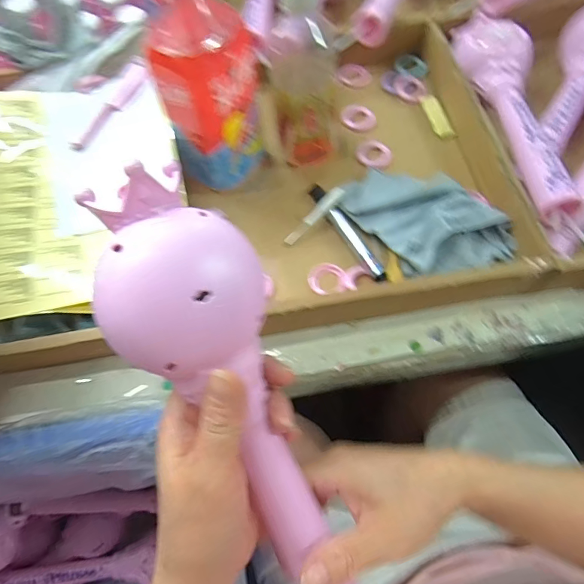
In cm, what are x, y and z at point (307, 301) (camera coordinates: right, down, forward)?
(1.6, 1.0, 41.7)

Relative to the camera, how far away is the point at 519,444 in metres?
0.488

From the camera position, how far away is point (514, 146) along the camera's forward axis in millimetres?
428

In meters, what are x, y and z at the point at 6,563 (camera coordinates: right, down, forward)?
(-0.399, 0.380, 0.580)

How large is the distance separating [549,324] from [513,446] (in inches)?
6.66

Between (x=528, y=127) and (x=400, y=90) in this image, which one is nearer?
(x=528, y=127)

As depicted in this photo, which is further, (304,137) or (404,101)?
(404,101)

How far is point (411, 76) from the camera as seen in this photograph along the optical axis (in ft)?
1.787

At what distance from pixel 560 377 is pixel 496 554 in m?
0.422

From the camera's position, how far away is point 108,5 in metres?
0.534

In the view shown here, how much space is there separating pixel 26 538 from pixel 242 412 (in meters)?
0.626

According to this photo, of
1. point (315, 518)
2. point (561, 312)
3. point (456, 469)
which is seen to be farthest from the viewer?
point (561, 312)

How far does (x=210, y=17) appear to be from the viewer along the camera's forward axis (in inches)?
13.60

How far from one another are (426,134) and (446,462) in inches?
15.41

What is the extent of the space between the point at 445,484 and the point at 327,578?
0.297 feet

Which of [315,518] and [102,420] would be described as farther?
[102,420]

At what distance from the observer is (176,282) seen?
19.6 centimetres

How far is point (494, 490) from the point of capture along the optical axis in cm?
26.8

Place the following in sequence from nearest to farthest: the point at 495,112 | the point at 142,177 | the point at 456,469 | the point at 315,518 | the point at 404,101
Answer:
1. the point at 142,177
2. the point at 315,518
3. the point at 456,469
4. the point at 495,112
5. the point at 404,101

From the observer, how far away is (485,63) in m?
0.471

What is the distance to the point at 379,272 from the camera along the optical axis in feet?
1.351

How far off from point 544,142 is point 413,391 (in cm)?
35.4

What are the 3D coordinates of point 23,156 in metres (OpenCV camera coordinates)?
(-0.299, -0.151, 0.462)
